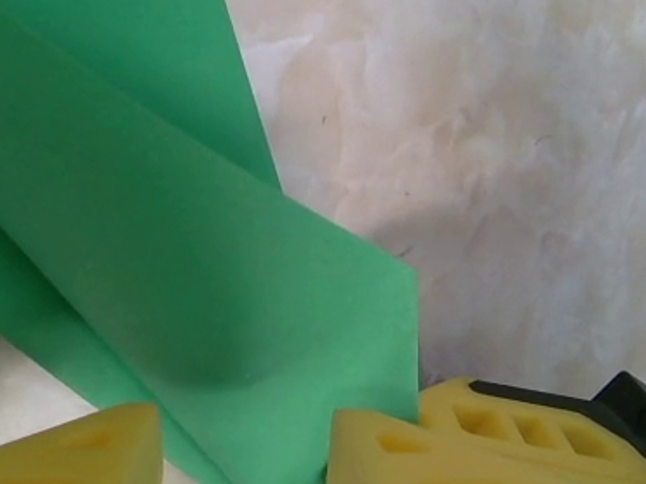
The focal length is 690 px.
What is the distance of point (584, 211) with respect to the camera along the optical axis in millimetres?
247

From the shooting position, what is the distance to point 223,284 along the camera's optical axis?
3.45 inches

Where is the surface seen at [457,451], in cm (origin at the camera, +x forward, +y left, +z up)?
(8.1, -1.5, -2.3)

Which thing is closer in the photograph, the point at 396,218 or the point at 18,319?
the point at 18,319

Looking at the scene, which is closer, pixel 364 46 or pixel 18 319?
pixel 18 319

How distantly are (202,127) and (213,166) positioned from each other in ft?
0.133

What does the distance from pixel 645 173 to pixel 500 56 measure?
0.122 metres

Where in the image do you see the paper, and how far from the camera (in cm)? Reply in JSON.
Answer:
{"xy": [82, 166], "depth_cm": 7.4}

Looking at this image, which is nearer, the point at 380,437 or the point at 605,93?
the point at 380,437

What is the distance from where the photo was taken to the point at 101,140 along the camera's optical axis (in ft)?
0.242

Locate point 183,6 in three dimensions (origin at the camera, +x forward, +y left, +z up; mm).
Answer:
(113, 24, 40)

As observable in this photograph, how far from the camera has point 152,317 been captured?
0.087m

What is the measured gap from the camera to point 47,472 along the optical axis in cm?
7.0

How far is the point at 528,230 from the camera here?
0.716 feet

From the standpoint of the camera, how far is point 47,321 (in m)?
0.102

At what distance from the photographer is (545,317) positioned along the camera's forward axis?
0.773 feet

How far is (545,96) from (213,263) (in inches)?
6.31
